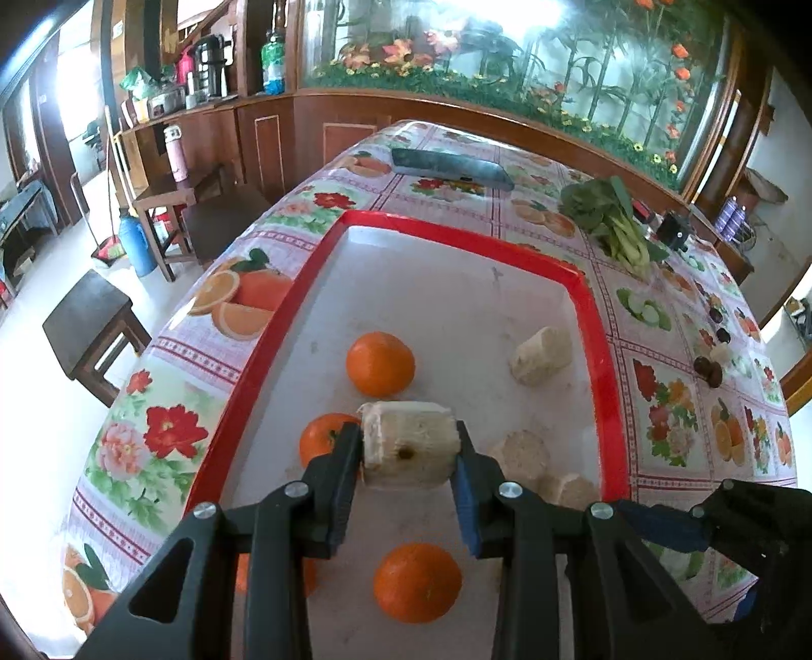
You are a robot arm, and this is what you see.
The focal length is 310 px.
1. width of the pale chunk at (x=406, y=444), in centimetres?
Best guess: 3.3 cm.
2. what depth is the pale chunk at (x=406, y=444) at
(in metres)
0.097 m from the camera.
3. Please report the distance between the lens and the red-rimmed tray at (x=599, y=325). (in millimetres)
Estimated at 186 mm.
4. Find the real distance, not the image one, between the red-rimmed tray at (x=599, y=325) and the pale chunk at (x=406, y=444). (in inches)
~6.7 in
